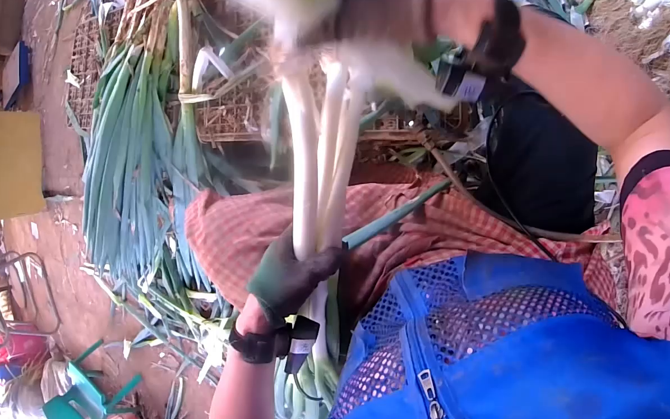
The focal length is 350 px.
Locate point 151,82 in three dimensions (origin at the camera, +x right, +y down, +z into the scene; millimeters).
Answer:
(-430, -291, 688)

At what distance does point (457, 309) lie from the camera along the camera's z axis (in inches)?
11.07

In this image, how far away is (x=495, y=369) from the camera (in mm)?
204

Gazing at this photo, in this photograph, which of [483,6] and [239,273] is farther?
[239,273]

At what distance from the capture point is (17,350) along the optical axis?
155.4 centimetres

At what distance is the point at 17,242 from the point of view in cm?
159.8

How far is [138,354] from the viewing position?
131.1 centimetres

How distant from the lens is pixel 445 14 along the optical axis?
213mm

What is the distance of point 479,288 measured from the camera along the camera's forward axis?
0.294m

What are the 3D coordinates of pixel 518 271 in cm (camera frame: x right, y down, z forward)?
(18.1, 6.5, 30.3)

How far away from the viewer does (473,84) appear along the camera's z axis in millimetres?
260

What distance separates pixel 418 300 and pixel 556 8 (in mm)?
806

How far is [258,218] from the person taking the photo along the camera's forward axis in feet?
1.652

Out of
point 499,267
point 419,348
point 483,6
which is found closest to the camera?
point 483,6

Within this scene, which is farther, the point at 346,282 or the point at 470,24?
the point at 346,282

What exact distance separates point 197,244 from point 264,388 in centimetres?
23.5

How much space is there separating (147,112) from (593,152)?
34.06 inches

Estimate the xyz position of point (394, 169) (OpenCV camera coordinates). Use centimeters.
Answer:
(13.4, -8.8, 77.1)

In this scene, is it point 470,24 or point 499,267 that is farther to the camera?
point 499,267

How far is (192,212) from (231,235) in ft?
0.336

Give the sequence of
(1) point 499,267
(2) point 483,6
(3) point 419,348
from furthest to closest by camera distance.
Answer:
(1) point 499,267 > (3) point 419,348 > (2) point 483,6

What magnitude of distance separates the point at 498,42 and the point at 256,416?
441mm

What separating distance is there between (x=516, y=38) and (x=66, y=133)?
1776 mm
